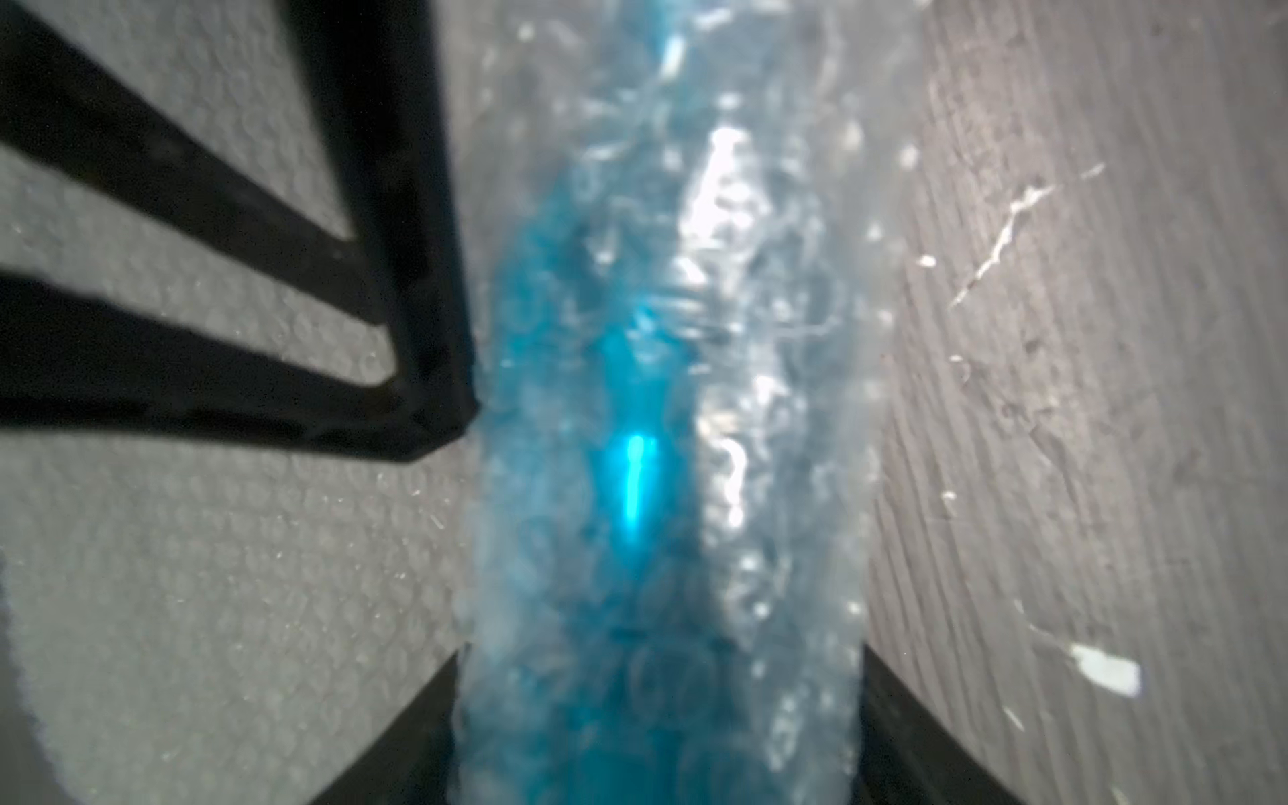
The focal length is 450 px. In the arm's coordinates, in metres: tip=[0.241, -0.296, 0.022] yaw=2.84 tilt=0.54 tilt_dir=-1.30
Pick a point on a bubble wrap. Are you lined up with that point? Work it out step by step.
Bubble wrap: at (225, 588)
Going straight down, the gripper lands at: (666, 621)
Offset right in the picture ≈ -0.141 m
Offset up in the picture ≈ -0.007 m, after correcting for the viewing angle (in raw pixels, the point is above the landing spot)
Picture right, in the arm's axes = (cos(yaw), sin(yaw)) = (cos(2.84), sin(2.84)) = (-0.955, 0.297)
Picture up, in the arm's axes = (-sin(yaw), cos(yaw)) = (-0.297, -0.955)
Move = offset right · picture right + offset up · picture up = -0.141 · (-0.955, 0.297) + (-0.007) · (-0.297, -0.955) = (0.137, -0.035) m
New position = tip + move = (0.241, -0.296) + (0.137, -0.035) = (0.378, -0.331) m
Length of the move = √(0.137² + (-0.035)²) = 0.141 m
Lined up (within 0.02 m)? 0.141 ≥ 0.02, so no
